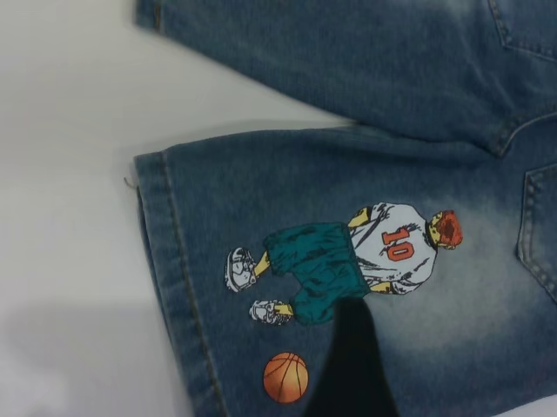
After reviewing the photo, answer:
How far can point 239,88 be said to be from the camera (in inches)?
12.10

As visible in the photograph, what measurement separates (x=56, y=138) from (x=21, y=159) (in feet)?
0.065

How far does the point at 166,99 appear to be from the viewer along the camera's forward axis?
299 mm

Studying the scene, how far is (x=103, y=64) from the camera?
29.1 centimetres

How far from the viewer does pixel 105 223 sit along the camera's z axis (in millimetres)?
272

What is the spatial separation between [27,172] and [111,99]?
5.8 cm

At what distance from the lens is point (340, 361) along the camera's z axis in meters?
0.097

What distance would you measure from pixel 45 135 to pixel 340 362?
23.3 cm

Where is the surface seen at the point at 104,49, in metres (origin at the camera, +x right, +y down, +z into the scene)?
(-0.097, -0.089, 0.292)

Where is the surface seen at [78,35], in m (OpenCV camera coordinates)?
(-0.109, -0.096, 0.288)

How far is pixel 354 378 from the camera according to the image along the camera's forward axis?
0.091 metres

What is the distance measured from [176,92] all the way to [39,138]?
7.5cm

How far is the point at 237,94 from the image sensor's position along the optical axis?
30.6 centimetres

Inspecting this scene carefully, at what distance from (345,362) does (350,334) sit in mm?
11

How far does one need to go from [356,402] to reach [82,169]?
23.1cm

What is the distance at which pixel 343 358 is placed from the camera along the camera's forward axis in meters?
0.098

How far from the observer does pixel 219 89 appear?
1.002 feet

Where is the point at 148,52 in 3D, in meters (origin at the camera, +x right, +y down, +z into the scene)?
(-0.075, -0.090, 0.299)
